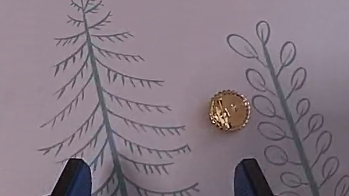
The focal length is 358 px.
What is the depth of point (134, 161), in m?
0.151
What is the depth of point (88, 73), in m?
0.165
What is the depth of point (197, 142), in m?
0.157
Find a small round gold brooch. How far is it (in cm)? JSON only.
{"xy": [230, 111], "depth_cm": 16.0}
